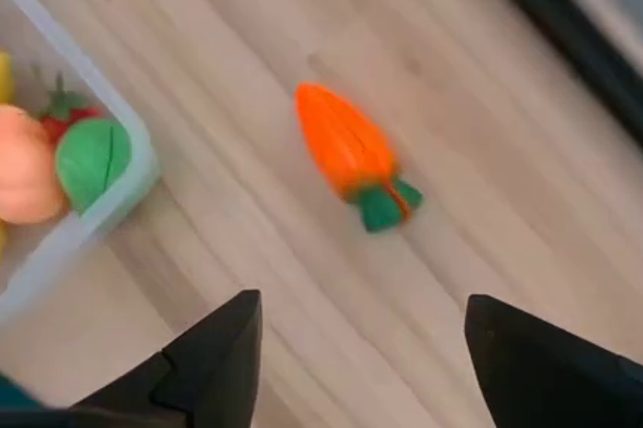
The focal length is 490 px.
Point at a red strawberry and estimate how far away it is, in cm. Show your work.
Pixel: (67, 109)
Edge pixels: (40, 119), (81, 94)
Apparent size = √((81 - 40)² + (119 - 94)²) = 48 px
Actual size ≈ 2.7 cm
Depth = focal length · actual size / apparent size = 490 · 2.7 / 48 = 27.6 cm
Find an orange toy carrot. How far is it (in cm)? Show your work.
Pixel: (351, 150)
Edge pixels: (305, 84), (400, 222)
Apparent size = √((400 - 305)² + (222 - 84)²) = 168 px
Actual size ≈ 9.1 cm
Depth = focal length · actual size / apparent size = 490 · 9.1 / 168 = 26.5 cm
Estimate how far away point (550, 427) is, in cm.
7.8
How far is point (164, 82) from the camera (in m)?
0.298
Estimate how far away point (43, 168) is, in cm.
27.0
